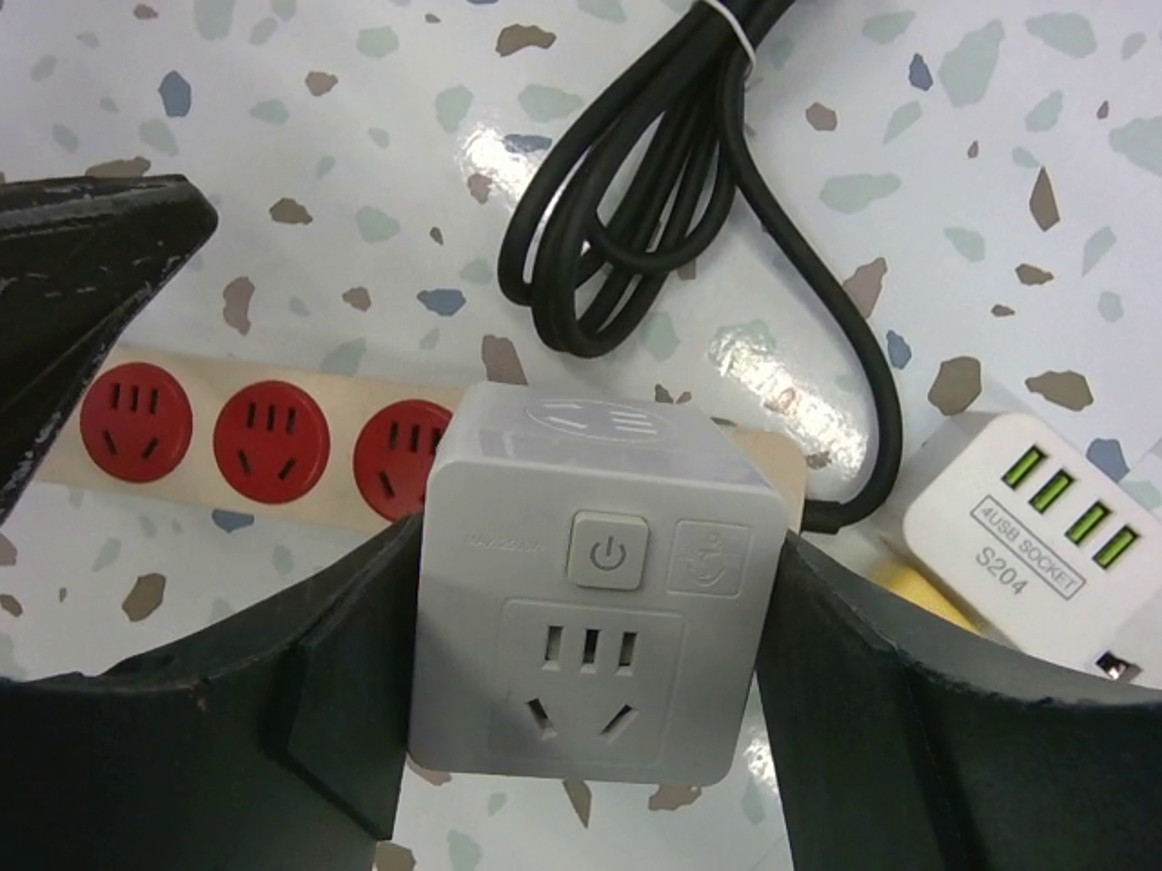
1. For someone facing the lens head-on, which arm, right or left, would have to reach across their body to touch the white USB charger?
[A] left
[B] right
B
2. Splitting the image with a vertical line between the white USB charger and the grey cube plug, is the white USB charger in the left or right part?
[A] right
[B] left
A
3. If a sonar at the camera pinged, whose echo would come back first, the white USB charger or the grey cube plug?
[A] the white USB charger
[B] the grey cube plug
B
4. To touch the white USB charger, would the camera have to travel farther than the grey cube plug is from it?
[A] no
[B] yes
B
